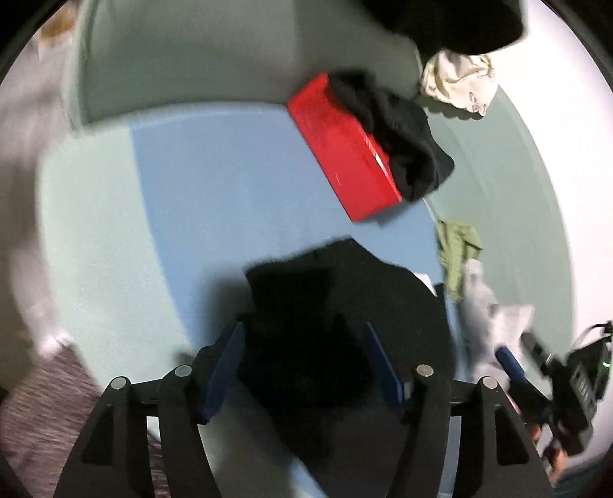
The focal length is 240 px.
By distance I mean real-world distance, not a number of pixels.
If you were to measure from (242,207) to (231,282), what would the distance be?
0.283 ft

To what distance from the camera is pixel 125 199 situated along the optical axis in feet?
0.559

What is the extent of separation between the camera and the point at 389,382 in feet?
0.243

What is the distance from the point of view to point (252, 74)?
0.236m

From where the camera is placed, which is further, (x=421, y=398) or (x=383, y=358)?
(x=383, y=358)

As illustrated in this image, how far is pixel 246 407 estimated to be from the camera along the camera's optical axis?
0.178 metres

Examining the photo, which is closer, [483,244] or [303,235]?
[303,235]

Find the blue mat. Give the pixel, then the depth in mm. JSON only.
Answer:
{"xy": [214, 180], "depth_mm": 237}

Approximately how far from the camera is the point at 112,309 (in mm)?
140

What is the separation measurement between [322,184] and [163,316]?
0.921 ft

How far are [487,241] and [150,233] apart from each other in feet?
2.393

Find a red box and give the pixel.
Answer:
[344,146]

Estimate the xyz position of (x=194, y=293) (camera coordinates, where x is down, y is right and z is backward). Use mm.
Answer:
(33, -100, -193)

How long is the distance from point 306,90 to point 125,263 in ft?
1.106

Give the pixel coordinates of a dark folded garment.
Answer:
(398,130)

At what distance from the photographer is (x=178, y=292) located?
18.4 cm

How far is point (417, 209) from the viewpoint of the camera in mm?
555

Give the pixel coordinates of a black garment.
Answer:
[344, 307]

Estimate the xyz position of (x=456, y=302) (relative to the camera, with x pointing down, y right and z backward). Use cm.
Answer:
(10.6, 35.1, -45.7)

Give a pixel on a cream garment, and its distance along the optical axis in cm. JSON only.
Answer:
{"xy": [455, 81], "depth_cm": 34.8}

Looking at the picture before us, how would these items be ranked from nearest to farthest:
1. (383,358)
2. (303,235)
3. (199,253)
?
(383,358) < (199,253) < (303,235)

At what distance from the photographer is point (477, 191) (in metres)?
0.494
